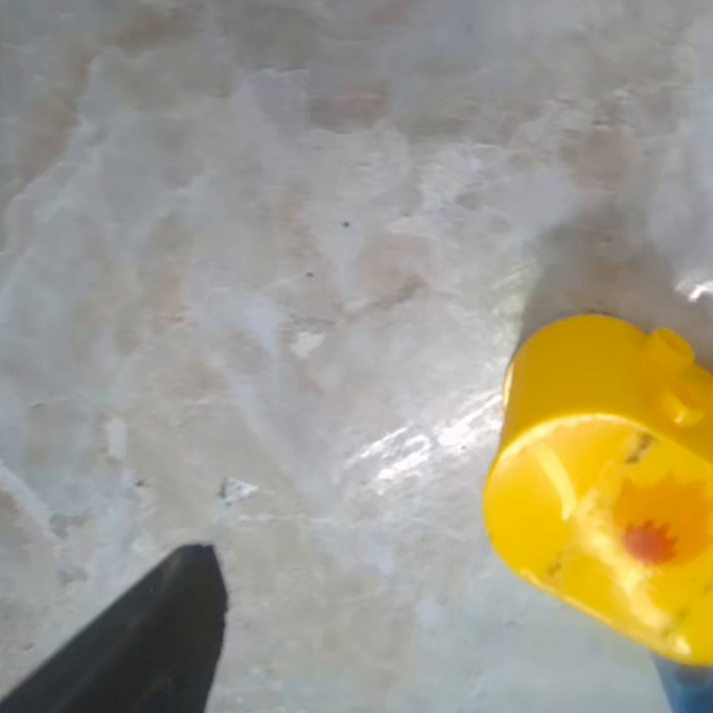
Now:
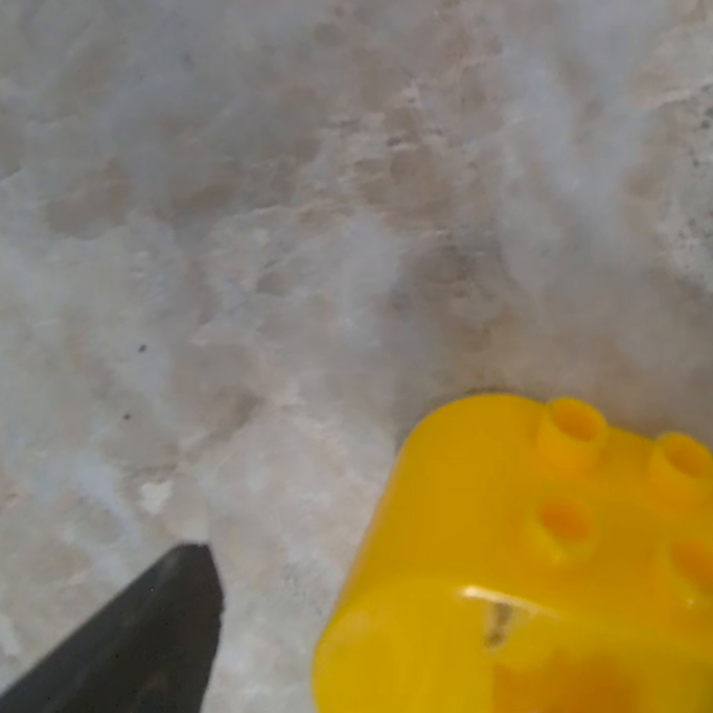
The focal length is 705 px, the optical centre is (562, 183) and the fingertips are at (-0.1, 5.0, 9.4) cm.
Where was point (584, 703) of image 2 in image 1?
[675, 514]
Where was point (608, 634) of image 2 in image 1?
[707, 469]
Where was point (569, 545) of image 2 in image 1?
[690, 410]
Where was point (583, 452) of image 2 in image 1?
[683, 362]
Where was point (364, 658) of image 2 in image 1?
[536, 460]
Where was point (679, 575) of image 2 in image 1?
out of view
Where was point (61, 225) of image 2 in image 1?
[319, 117]
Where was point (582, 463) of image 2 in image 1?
[681, 370]
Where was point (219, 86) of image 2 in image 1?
[485, 51]
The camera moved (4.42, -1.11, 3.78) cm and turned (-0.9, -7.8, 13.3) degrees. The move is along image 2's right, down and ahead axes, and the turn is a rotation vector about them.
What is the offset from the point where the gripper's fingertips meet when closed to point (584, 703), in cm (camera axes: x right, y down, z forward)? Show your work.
Match in image 1: (675, 514)
Lens distortion: small
With the camera's turn undone = (675, 514) rotated by (0.9, 7.8, -13.3) degrees = (850, 466)
Parallax in x = 850 − 584 = 266 px
Pixels from centre = 850 − 562 = 288 px
Depth = (focal length × move right − pixels from centre × move ahead) / parallax = (705 × 4.42 − 288 × 3.78) / 266 = (3116.1 − 1088.64) / 266 = 2027.46 / 266 = 7.6 cm
Right of the camera ≈ 0.3 cm
Down from the camera ≈ 5.3 cm
Offset = (right, down, depth) − fingertips = (0.3, 5.3, 7.6) − (-0.1, 5.0, 9.4) = (0.4, 0.3, -1.8) cm
Between the fingers? yes
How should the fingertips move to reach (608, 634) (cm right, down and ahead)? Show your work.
Match in image 1: (707, 469)
Lens distortion: small
With the camera's turn undone = (707, 469) rotated by (0.9, 7.8, -13.3) degrees = (873, 415)
Parallax in x = 873 − 608 = 265 px
Pixels from centre = 873 − 562 = 311 px
Depth = (focal length × move right − pixels from centre × move ahead) / parallax = (705 × 4.42 − 311 × 3.78) / 265 = (3116.1 − 1175.58) / 265 = 1940.52 / 265 = 7.3 cm
Right of the camera ≈ 0.5 cm
Down from the camera ≈ 4.4 cm
Offset = (right, down, depth) − fingertips = (0.5, 4.4, 7.3) − (-0.1, 5.0, 9.4) = (0.6, -0.6, -2.1) cm
Between the fingers? maybe
